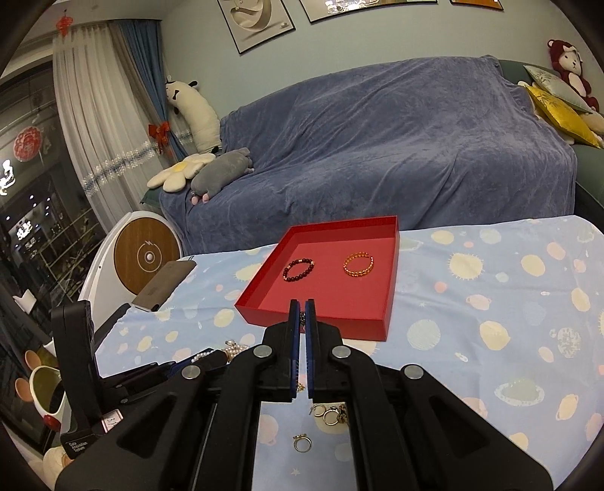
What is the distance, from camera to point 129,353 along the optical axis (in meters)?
0.389

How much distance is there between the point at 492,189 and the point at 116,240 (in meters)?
1.684

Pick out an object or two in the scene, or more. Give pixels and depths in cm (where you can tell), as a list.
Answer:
- dark bead bracelet [299, 269]
- gold bracelet [359, 264]
- cup [45, 389]
- round white charger stand [145, 257]: 106.5 cm
- red tray [346, 299]: 36.0 cm

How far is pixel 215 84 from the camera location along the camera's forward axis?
1.509 metres

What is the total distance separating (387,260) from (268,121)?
1393 millimetres

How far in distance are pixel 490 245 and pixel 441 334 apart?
21.4 centimetres

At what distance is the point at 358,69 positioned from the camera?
44.18 inches

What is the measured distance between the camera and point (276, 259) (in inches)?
18.63

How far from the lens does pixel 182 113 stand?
161.4cm

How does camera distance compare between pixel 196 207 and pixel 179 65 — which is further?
pixel 179 65

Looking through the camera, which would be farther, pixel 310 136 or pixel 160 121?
pixel 160 121

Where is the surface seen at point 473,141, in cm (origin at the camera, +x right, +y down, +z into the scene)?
(72.3, -43.8, 71.1)

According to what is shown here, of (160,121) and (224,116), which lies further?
(224,116)

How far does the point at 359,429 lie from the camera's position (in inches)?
1.76

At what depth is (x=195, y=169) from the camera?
125.7 cm

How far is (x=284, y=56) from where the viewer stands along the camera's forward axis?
1267 millimetres

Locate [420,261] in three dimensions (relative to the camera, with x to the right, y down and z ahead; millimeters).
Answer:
(204, 29, 365)

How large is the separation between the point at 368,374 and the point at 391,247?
0.386 meters
